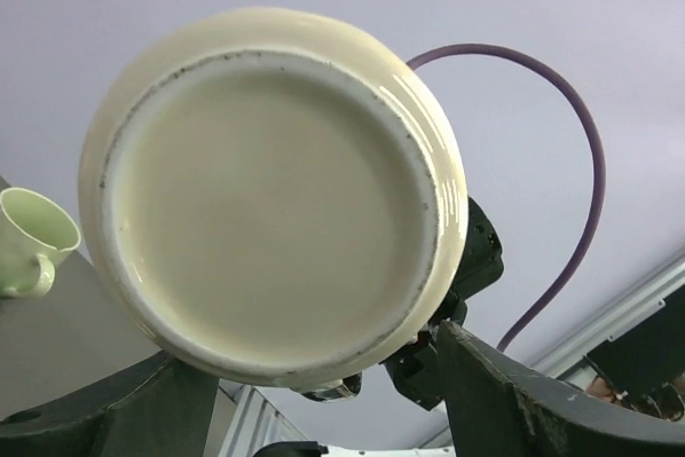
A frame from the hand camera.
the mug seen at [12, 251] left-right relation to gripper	Left.
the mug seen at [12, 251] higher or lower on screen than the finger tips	Higher.
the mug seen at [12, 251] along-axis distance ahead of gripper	0.217 metres.
